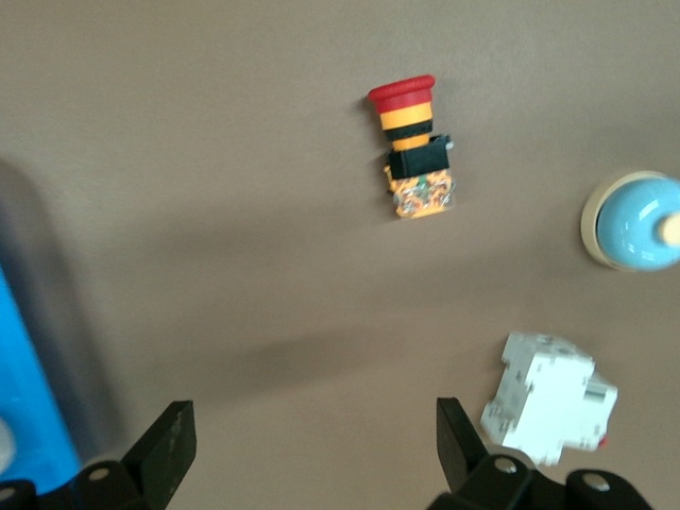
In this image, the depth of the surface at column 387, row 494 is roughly 31.6 centimeters.
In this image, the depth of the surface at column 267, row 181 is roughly 25.8 centimeters.
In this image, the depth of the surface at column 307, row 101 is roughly 24.9 centimeters.
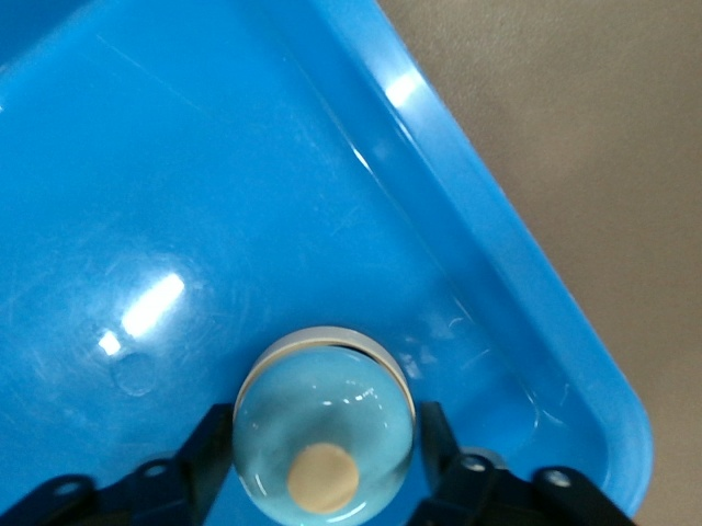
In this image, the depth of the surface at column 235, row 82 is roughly 14.4 centimeters.
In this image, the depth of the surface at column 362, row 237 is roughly 15.2 centimeters.
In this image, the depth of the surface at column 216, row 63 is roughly 14.3 centimeters.
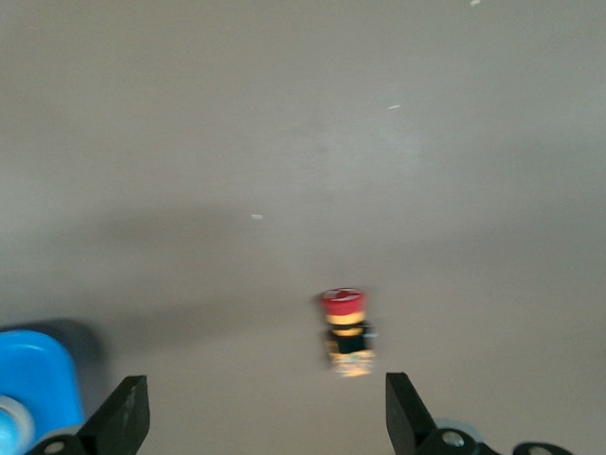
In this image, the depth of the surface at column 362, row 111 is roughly 38.5 centimeters.
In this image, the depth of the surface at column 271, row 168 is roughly 37.6 centimeters.
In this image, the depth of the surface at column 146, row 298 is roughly 36.9 centimeters.
